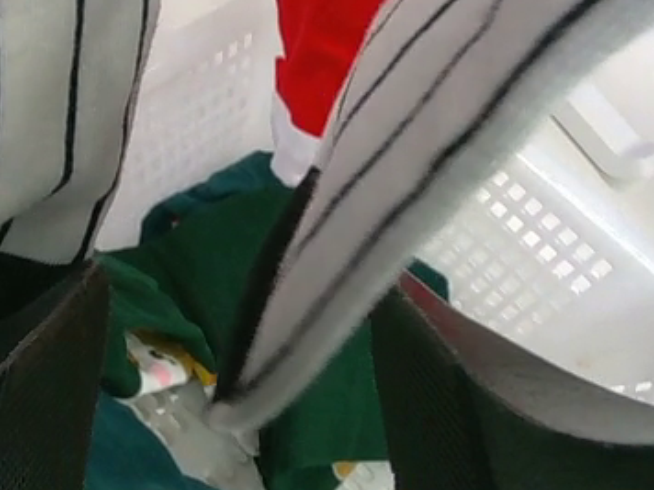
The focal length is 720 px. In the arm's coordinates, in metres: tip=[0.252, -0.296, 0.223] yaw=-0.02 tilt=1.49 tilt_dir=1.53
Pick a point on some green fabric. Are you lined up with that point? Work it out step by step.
Green fabric: at (131, 472)
Where the gripper would land if lowered vertically: (147, 442)
Gap right in the image: about -0.003 m
Gap up in the image: about -0.008 m
Image right, in the arm's axes = (cos(yaw), sin(yaw)) = (cos(-0.02), sin(-0.02)) = (1.000, -0.020)
Image up, in the arm's axes = (-sin(yaw), cos(yaw)) = (0.020, 1.000)
Move = gap right * image right + gap up * image up = -0.003 * (1.000, -0.020) + (-0.008) * (0.020, 1.000) = (-0.003, -0.008) m
New position = tip + move = (0.252, -0.296) + (-0.003, -0.008) = (0.249, -0.304) m
Distance to move = sqrt((-0.003)^2 + (-0.008)^2) = 0.009 m
Lined up (within 0.02 m)? 0.009 < 0.02, so yes
